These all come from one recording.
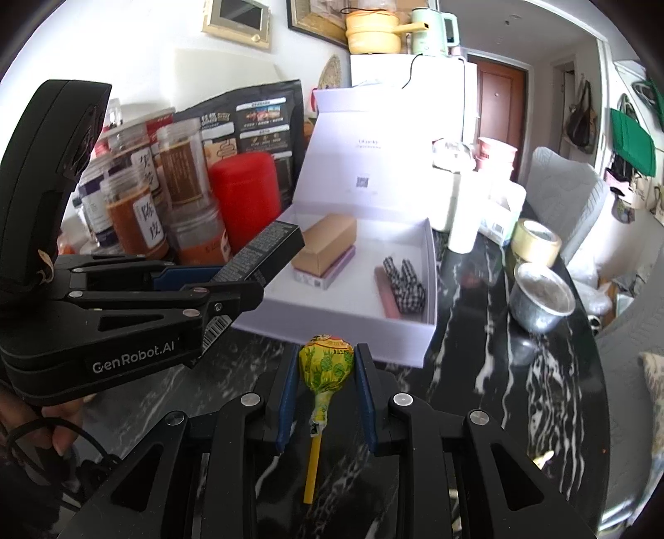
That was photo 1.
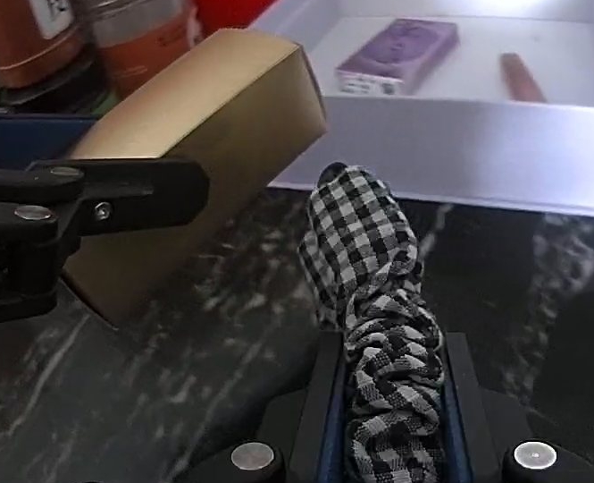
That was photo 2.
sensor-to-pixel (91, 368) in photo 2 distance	242 millimeters
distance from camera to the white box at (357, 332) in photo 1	228 millimeters
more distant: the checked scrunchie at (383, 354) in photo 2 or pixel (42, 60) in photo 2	pixel (42, 60) in photo 2
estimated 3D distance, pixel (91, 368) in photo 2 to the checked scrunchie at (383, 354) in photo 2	186 millimeters
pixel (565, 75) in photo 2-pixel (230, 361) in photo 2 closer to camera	pixel (230, 361) in photo 2
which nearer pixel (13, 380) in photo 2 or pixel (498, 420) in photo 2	pixel (498, 420) in photo 2
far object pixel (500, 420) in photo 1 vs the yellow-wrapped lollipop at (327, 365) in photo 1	pixel (500, 420) in photo 1
